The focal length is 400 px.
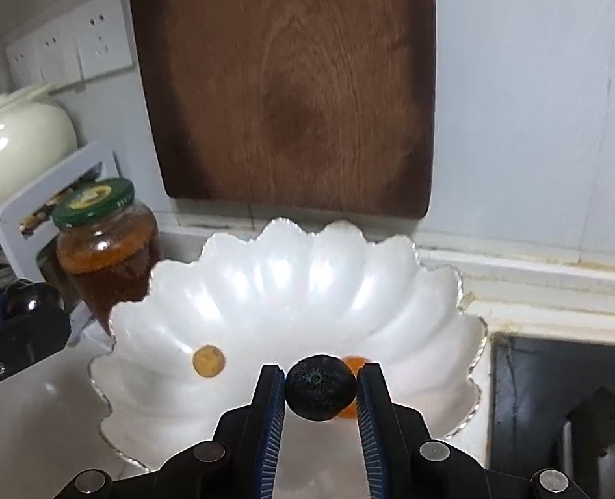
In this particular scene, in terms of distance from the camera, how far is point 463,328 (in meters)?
0.268

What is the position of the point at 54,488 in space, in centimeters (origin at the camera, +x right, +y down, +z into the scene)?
(-20.6, 18.8, 23.2)

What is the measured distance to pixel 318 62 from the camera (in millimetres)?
283

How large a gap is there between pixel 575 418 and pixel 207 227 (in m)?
0.412

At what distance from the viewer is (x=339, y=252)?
1.238ft

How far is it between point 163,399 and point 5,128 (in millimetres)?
310

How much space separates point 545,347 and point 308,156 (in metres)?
0.264

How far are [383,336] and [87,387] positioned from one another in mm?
280

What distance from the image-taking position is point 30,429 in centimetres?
28.0

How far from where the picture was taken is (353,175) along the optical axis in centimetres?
32.4

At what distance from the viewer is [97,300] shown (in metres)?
0.329

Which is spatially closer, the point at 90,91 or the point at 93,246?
the point at 93,246

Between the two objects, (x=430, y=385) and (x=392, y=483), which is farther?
(x=430, y=385)

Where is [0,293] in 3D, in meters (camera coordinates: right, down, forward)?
(-0.130, 0.017, 0.132)

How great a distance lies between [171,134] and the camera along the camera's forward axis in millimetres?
364

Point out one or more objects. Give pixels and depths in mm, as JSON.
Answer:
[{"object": "smaller amber fruit", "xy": [209, 360], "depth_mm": 307}]

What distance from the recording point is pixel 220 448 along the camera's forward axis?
76 mm

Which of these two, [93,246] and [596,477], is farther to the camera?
[93,246]
